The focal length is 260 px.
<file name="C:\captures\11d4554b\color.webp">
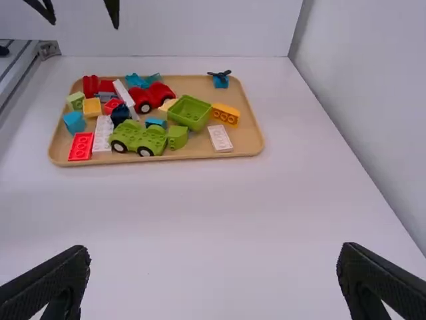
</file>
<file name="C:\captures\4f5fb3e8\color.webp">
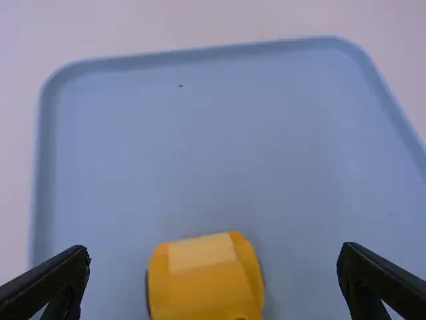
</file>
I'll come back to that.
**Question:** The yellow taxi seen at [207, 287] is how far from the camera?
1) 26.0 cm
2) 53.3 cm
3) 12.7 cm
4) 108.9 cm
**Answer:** 3

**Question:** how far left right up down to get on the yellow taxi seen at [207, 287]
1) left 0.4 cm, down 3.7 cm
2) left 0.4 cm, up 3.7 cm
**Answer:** 1

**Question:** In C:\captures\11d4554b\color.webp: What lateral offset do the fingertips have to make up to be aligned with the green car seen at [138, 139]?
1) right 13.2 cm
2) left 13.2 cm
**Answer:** 2

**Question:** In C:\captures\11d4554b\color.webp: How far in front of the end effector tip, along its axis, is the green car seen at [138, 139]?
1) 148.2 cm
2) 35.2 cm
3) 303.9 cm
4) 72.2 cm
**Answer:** 2

